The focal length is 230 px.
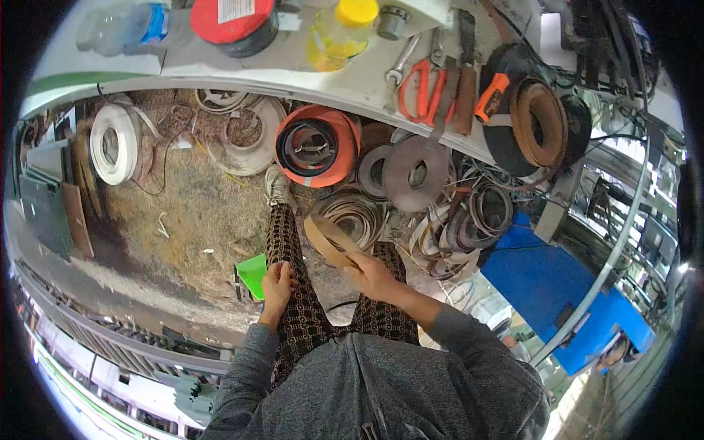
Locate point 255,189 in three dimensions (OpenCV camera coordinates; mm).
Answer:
(-388, -109, 859)

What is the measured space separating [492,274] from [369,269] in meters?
0.954

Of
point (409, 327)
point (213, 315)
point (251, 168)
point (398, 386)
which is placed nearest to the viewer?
point (398, 386)

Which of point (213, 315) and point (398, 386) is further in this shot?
point (213, 315)

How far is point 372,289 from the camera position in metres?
0.383

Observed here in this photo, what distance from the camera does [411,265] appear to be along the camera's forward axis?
1222 mm

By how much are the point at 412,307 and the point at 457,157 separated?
835 mm

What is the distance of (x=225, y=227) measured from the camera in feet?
2.873

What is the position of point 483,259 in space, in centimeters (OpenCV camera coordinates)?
(72.8, 23.4, 107.0)

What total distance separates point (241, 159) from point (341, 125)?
14.88 inches

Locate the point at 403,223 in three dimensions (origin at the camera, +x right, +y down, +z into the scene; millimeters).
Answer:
(261, 34, 1103)

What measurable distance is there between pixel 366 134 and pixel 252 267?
29.54 inches

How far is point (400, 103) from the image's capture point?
12.22 inches

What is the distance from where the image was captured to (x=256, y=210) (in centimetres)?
89.3

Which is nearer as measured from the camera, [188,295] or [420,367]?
[420,367]

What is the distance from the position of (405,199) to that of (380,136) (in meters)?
0.279

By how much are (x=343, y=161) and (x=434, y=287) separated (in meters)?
1.034

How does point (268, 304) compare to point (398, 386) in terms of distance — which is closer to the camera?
point (398, 386)

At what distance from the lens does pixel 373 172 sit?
830 millimetres

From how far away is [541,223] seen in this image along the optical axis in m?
0.531

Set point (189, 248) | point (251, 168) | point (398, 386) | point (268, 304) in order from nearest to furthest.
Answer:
point (398, 386), point (268, 304), point (251, 168), point (189, 248)

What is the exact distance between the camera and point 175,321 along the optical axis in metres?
1.025

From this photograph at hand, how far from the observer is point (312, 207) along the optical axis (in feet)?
3.076
